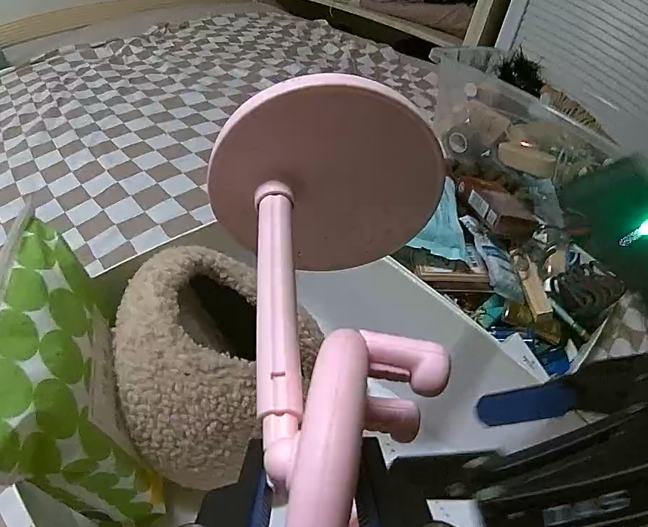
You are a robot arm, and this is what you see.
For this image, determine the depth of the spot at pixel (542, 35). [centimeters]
~84.4 cm
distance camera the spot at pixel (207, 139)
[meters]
~0.607 m
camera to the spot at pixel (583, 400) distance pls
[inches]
~6.9 in
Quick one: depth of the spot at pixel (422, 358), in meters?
~0.110 m
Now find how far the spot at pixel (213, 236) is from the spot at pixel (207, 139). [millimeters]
~360 mm
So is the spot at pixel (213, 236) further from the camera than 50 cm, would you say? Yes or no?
no
